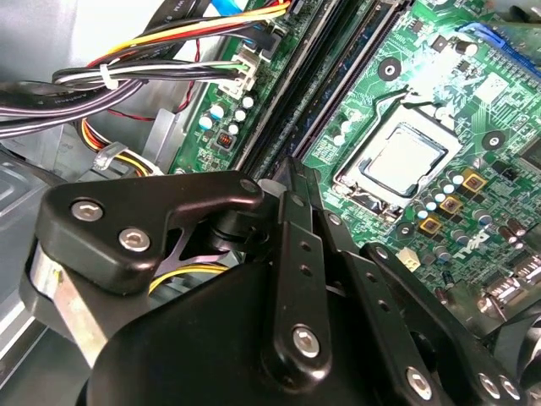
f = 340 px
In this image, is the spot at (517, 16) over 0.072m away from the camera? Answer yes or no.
Yes
